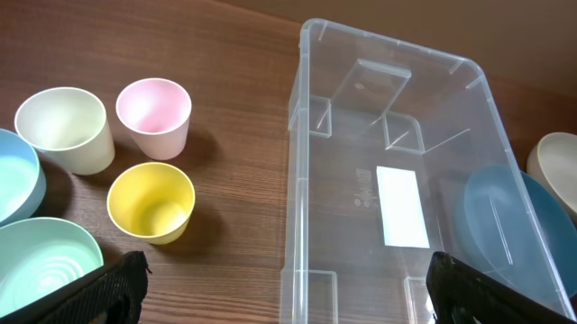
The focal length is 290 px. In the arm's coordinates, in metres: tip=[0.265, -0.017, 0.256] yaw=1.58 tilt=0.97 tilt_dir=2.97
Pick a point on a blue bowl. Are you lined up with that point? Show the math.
Blue bowl: pixel (22, 179)
Spot straight below the gripper: (228, 302)
Error right in the image: about -0.241 m
Error up in the image: about 0.119 m
Image right, in the arm's axes = (cos(yaw), sin(yaw)) = (cos(1.58), sin(1.58)) = (-0.009, 1.000)
Image up, in the arm's axes = (-sin(yaw), cos(yaw)) = (-1.000, -0.009)
Move = error right * image right + error up * image up = -0.241 * (-0.009, 1.000) + 0.119 * (-1.000, -0.009) = (-0.117, -0.242) m
New position = tip + move = (0.265, -0.017) + (-0.117, -0.242) = (0.148, -0.259) m
Length of the move = sqrt((-0.117)^2 + (-0.242)^2) = 0.269 m
Lined up (within 0.02 m)? 0.269 >= 0.02, so no
